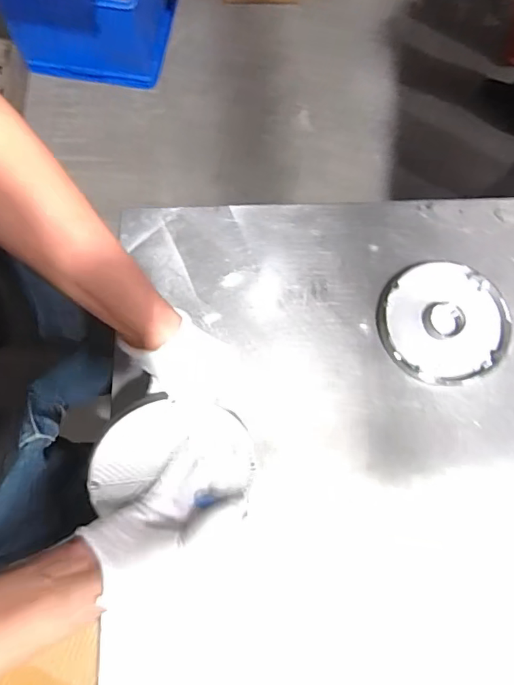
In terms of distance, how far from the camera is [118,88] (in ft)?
4.873

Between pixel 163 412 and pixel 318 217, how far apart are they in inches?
12.61

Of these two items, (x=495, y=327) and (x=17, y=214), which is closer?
(x=17, y=214)

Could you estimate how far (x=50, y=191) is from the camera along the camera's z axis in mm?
308

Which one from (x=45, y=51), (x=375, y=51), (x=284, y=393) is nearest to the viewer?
(x=284, y=393)

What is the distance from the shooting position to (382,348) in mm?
555

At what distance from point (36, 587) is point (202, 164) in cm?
138.9

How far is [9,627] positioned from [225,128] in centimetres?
149.9

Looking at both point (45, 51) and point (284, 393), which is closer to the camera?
point (284, 393)

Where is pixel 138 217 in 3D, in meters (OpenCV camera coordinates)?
(-0.144, -0.151, 0.579)

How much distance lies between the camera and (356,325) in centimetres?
55.8

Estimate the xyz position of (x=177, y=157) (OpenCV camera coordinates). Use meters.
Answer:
(-0.248, -0.576, 1.488)

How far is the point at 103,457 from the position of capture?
397 millimetres

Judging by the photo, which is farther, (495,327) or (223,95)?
(223,95)

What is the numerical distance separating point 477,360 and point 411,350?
0.236ft

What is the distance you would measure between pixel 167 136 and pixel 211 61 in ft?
0.952

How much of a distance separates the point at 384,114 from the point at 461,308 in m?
1.231

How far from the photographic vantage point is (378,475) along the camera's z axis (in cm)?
51.7

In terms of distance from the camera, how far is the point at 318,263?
1.885ft

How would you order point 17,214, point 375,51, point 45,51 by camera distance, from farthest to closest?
point 375,51 > point 45,51 > point 17,214

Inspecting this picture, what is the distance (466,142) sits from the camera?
148.3 centimetres

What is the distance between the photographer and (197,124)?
1502mm

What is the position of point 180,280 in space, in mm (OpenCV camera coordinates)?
(-90, -74, 568)
